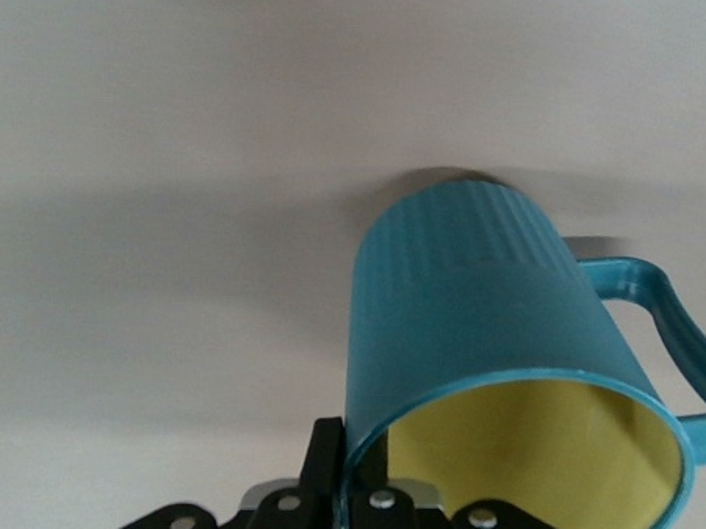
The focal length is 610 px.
The spot at pixel 600,431 sits 0.167 meters from the camera.
In the comparison between the spot at pixel 695,100 and the spot at pixel 348,392, the closer to the camera is the spot at pixel 348,392.
In this photo, of the spot at pixel 190,80 and the spot at pixel 448,484, the one closer to the camera is the spot at pixel 448,484.
